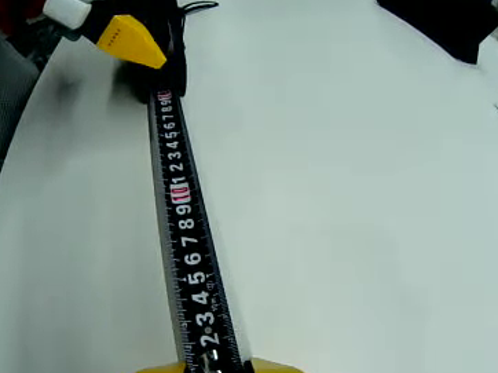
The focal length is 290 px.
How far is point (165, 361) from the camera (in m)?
0.129
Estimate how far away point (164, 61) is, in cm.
17.9
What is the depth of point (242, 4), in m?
0.339
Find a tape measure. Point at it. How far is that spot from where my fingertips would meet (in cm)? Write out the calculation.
Where the fingertips would meet: pixel (217, 358), depth ≈ 12.5 cm
Tape measure: pixel (200, 307), depth ≈ 12.6 cm
Ahead = object depth - fingertip depth = 12.6 - 12.5 = 0.1 cm
Right of the fingertips ≈ -0.8 cm
Down from the fingertips ≈ -2.5 cm
Total distance = √(ahead² + right² + down²) = √(0.1² + (-0.8)² + (-2.5)²) = 2.6 cm
